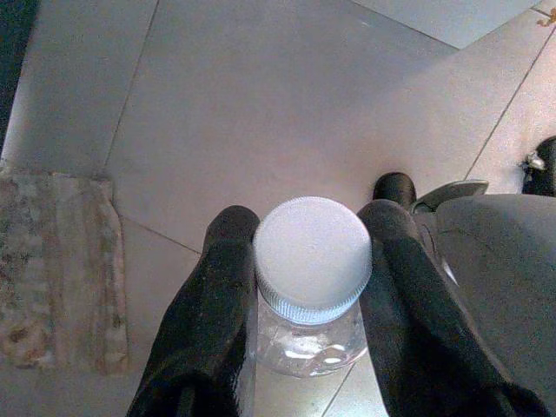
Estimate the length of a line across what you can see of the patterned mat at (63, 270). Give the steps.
Actual span: about 37.9 cm
Opposite edges: (63, 175), (63, 367)
Span in the image = 367 - 175 = 192 px
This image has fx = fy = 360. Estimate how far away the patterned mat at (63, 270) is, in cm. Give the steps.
Distance = focal length * actual span / span in the image = 360 * 37.9 / 192 = 71.1 cm
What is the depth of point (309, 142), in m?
0.594
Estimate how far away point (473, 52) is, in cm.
53.7
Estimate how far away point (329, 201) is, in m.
0.086
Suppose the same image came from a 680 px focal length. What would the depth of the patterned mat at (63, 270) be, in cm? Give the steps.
Distance = focal length * actual span / span in the image = 680 * 37.9 / 192 = 134.2 cm
